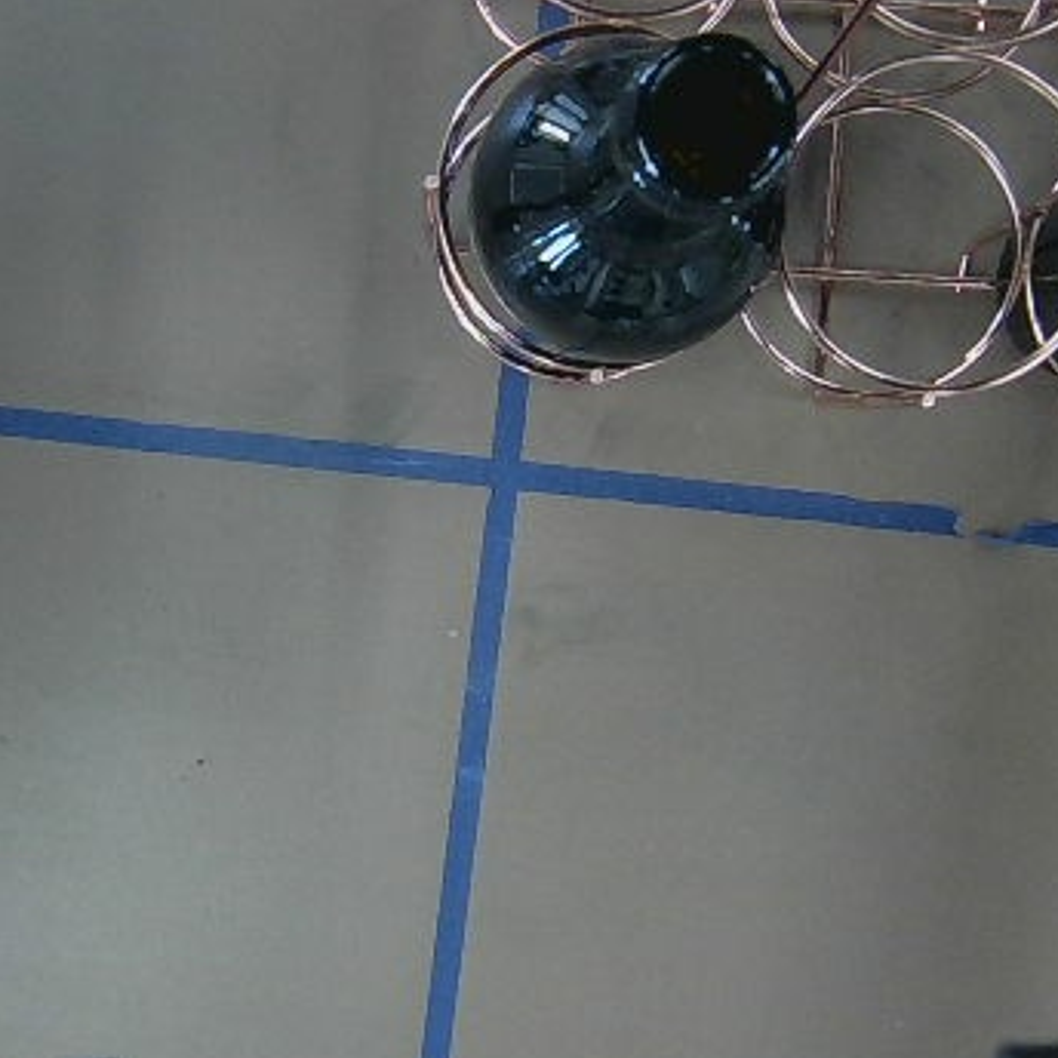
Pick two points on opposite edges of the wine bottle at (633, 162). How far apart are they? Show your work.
Actual size ≈ 7.0 cm
Edges: (633, 38), (633, 361)
Size in pixels = 361 - 38 = 323 px
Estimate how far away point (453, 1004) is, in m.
0.496
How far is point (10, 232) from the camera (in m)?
0.475
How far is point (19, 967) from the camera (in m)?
0.496
